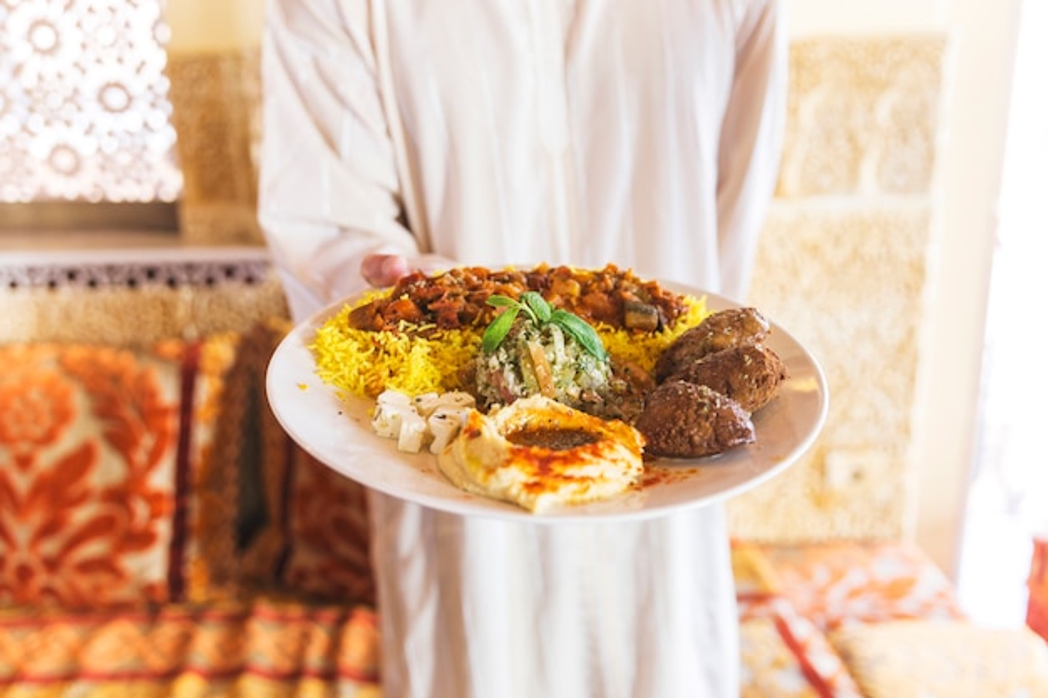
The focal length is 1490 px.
What is the depth value of the plate of food at pixel x=548, y=395, in centimeters? Format: JSON
Answer:
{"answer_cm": 82.9}
What is the depth value of the meatball at pixel x=692, y=422, in centimeters? Format: JSON
Answer:
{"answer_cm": 77.9}
What is the depth value of pixel x=745, y=337, in centimeters? Format: JSON
Answer:
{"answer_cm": 84.8}
